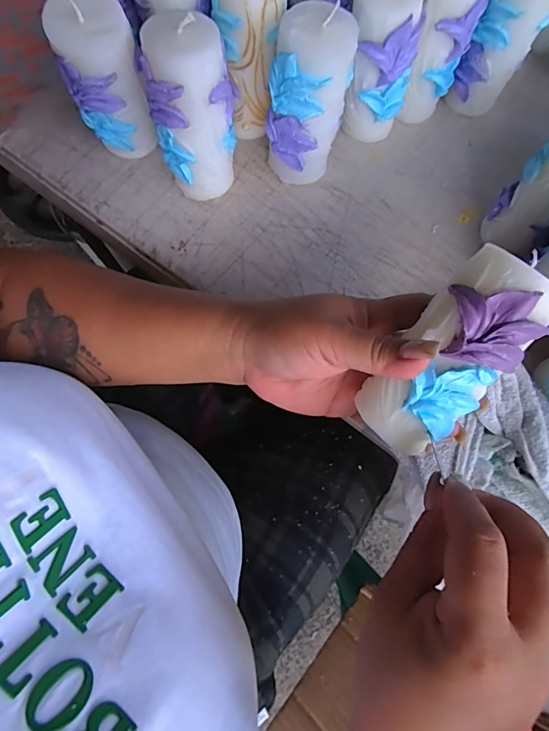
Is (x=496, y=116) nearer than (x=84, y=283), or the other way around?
(x=84, y=283)

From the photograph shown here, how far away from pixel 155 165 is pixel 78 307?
155 millimetres

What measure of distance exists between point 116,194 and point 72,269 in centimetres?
9.4

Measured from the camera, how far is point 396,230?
13.02 inches

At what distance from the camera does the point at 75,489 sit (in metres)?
0.202

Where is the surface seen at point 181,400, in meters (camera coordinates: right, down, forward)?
(-0.110, 0.040, 0.498)

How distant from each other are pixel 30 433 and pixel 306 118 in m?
0.249

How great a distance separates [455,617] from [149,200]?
13.10 inches

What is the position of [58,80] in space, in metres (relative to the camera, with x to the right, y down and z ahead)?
(-0.184, -0.243, 0.345)

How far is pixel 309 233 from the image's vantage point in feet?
1.077

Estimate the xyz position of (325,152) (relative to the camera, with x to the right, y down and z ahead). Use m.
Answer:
(0.041, -0.169, 0.315)

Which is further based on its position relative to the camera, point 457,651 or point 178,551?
point 178,551

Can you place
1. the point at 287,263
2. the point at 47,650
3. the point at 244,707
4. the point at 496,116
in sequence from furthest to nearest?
the point at 496,116 → the point at 287,263 → the point at 244,707 → the point at 47,650

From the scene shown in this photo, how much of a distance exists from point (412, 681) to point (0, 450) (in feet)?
0.608

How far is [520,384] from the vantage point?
28.3cm

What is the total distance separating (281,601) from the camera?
14.95 inches

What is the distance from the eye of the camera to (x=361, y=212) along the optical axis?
0.332 metres

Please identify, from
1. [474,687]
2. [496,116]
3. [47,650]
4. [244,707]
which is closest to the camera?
[474,687]

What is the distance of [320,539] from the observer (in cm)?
41.1

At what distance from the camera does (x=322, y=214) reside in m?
0.332

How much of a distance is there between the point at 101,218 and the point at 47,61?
152mm

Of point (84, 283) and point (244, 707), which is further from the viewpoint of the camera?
point (84, 283)

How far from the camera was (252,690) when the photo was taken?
218mm
